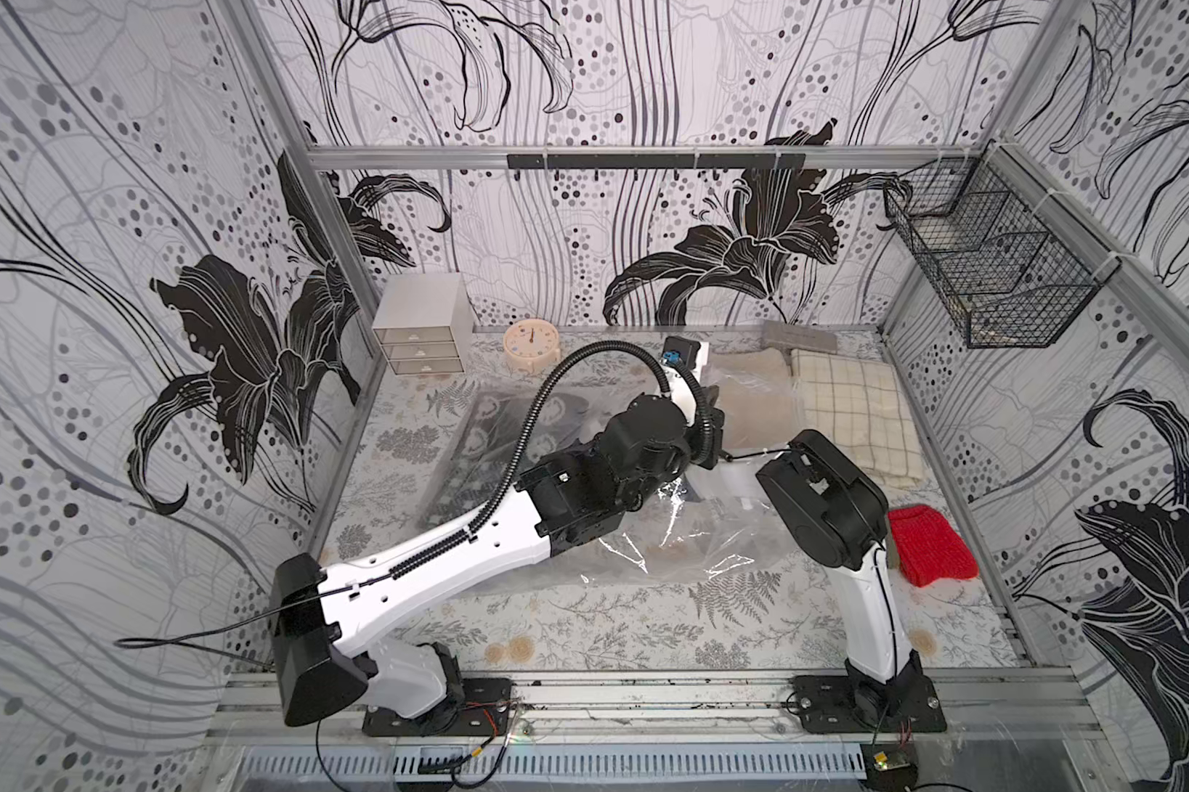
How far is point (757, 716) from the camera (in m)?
0.746
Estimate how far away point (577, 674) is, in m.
0.785
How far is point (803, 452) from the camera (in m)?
0.620
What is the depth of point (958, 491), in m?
1.017
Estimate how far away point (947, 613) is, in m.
0.831
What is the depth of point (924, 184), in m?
0.988
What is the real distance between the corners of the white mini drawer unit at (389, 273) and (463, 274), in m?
0.157
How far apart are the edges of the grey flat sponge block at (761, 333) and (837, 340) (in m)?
0.172
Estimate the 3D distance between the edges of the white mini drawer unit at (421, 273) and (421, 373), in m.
0.218
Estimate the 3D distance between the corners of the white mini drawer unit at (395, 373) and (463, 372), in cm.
16.1
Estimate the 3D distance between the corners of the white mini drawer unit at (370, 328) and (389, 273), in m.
0.141
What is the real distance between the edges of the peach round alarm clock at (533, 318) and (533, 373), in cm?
14.2
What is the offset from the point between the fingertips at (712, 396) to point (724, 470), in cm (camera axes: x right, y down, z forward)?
1.8, 9.5, 1.8
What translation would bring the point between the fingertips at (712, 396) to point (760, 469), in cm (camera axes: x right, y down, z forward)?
4.4, 8.1, -5.4
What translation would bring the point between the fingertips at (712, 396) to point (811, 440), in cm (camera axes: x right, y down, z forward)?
10.1, 4.7, -6.0
